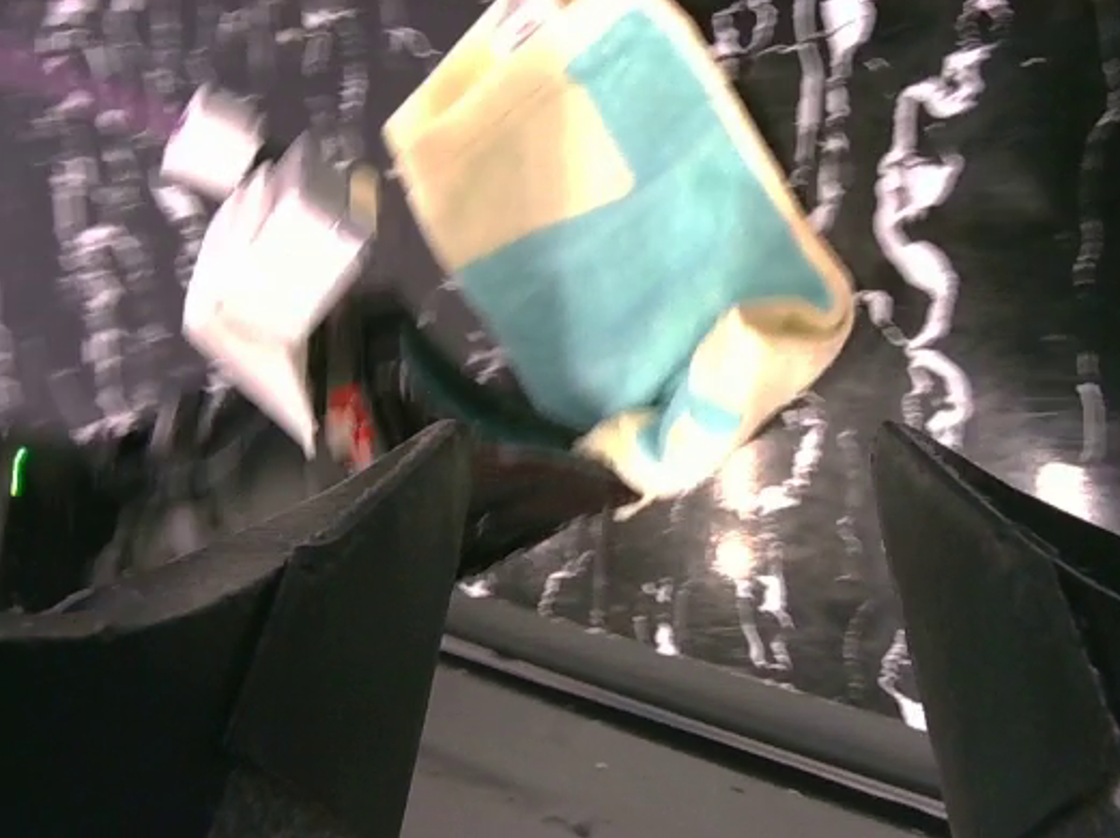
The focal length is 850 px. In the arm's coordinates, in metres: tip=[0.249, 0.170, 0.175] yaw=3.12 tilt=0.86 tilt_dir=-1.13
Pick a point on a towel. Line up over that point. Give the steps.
Towel: pixel (600, 196)
Spot straight below the gripper: (889, 335)
Gap right in the picture ≈ -0.105 m
Gap up in the picture ≈ 0.050 m
Picture right, in the arm's axes = (cos(yaw), sin(yaw)) = (cos(3.12), sin(3.12)) = (-1.000, 0.022)
Picture up, in the arm's axes = (-sin(yaw), cos(yaw)) = (-0.022, -1.000)
Move = gap right · picture right + gap up · picture up = -0.105 · (-1.000, 0.022) + 0.050 · (-0.022, -1.000) = (0.104, -0.052) m
Goal = tip + move = (0.249, 0.170) + (0.104, -0.052) = (0.353, 0.118) m
Distance to move = √(0.104² + (-0.052)²) = 0.116 m
Lined up before moving (within 0.02 m)? 0.116 ≥ 0.02, so no
